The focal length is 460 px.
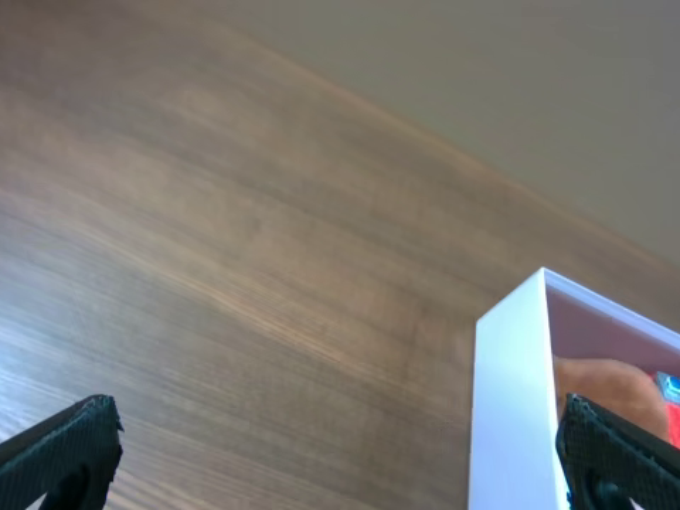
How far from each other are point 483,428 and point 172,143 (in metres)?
0.36

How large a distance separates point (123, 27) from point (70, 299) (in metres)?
0.36

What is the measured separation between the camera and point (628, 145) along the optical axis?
56.2 centimetres

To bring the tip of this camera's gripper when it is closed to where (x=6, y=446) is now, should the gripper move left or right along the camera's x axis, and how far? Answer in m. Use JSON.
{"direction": "left", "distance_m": 0.051}

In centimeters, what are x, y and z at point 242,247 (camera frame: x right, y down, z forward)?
(-8.2, -0.7, 38.8)

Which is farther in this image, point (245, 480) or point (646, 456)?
point (245, 480)

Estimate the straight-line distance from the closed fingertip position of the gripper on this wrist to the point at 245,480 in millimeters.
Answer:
220

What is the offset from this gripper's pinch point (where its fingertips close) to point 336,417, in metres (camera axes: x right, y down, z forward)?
(-0.002, 0.082, 0.233)

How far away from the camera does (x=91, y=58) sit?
0.46 metres

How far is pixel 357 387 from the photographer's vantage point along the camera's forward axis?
34.8cm

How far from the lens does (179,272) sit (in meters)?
0.35

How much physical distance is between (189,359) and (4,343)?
10.8 cm

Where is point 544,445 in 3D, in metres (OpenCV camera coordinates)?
(0.124, 0.115, 0.276)

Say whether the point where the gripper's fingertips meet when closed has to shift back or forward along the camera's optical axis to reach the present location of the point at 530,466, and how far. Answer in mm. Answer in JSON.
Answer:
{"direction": "forward", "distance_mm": 185}

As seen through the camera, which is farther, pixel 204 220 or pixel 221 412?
pixel 204 220

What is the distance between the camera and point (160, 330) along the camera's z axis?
31.8 centimetres

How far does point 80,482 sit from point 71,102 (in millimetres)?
425

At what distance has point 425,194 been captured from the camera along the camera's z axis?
530 mm

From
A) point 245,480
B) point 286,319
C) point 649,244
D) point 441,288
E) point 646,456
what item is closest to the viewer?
point 646,456

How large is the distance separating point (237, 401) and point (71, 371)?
10.3cm

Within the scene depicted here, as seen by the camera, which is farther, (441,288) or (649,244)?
(649,244)

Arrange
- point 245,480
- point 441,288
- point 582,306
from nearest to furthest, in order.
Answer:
1. point 245,480
2. point 582,306
3. point 441,288

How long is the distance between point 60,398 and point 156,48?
0.40 m

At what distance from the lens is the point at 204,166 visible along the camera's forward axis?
0.43 m

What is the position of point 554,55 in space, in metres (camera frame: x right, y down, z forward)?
(0.244, -0.226, 0.518)

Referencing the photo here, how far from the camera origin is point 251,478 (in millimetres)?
283

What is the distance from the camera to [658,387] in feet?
1.14
